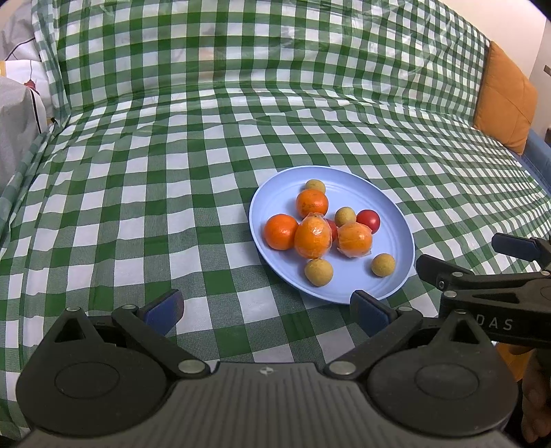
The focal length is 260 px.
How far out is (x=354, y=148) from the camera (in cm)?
43.7

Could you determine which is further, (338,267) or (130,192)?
(130,192)

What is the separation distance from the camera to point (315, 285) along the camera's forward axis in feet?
0.81

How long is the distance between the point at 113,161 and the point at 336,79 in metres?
0.57

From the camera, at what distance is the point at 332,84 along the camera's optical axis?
1.927ft

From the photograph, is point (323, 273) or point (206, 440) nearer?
point (206, 440)

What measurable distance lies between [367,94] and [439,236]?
0.48 meters

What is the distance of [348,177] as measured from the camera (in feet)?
1.13

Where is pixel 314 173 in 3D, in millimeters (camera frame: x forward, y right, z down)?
(345, 63, -78)

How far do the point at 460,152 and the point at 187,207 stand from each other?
0.72 meters

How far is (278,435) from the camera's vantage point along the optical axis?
1.50 inches

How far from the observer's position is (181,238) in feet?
0.90

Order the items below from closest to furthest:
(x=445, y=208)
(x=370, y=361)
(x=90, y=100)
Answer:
(x=370, y=361) → (x=445, y=208) → (x=90, y=100)

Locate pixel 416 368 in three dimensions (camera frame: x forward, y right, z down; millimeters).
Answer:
(53, 40, 37)

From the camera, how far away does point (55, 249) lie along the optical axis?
0.23 metres

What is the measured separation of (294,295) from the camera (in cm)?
24.4

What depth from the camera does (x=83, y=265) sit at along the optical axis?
0.23 metres

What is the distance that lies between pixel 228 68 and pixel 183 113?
0.17 metres

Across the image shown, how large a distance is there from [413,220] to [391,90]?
50.6 centimetres

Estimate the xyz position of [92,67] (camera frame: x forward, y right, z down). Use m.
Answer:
(0.369, -0.379, -0.349)

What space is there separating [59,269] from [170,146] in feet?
0.80

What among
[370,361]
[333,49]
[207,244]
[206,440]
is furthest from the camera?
[333,49]

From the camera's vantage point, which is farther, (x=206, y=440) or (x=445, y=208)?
(x=445, y=208)
